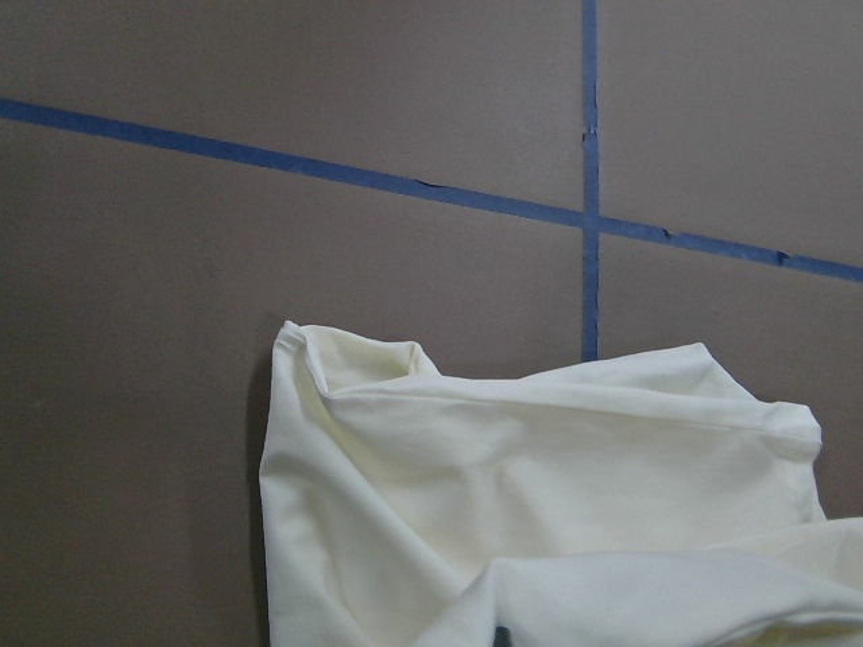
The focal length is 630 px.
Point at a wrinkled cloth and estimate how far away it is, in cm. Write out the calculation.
Position in the image: (622, 502)
Opposite edges: (262, 484), (815, 484)
Apparent size = 815 - 262 = 553 px
True size ≈ 28.6 cm
Distance from the camera = focal length × true size / apparent size = 630 × 28.6 / 553 = 32.6 cm
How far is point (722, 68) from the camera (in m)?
0.417
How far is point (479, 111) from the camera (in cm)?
36.2
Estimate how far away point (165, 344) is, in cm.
28.8
